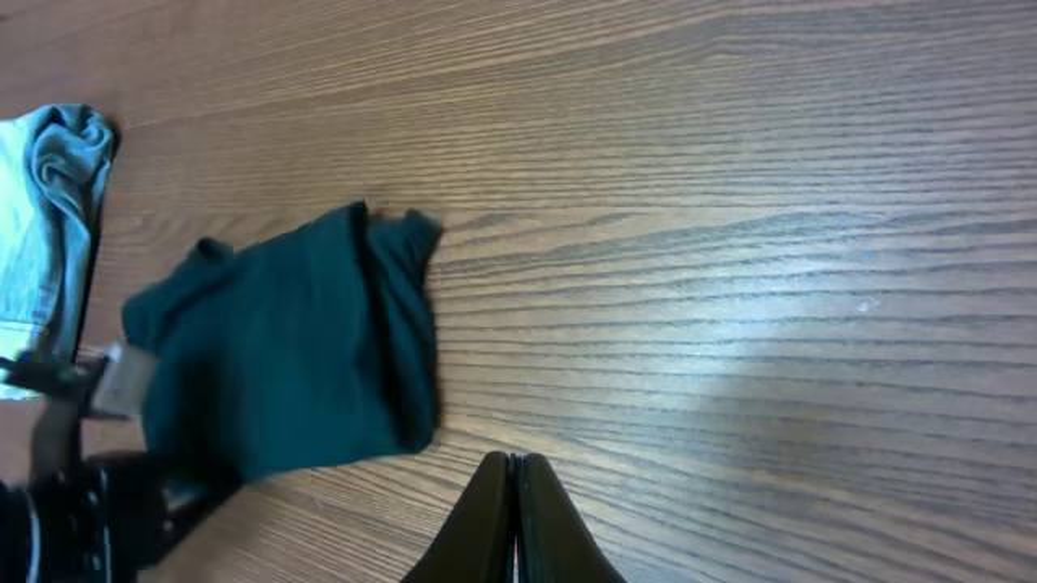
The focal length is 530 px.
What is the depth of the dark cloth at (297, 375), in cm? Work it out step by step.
True size ≈ 16.3 cm
Endpoints: (274, 238), (313, 465)
Size in pixels = √((313 - 274)² + (465 - 238)²) = 230 px
Distance = focal length · true size / size in pixels = 530 · 16.3 / 230 = 37.6 cm
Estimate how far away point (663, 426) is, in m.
0.257
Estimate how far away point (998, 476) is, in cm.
20.1
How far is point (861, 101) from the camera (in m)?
0.235
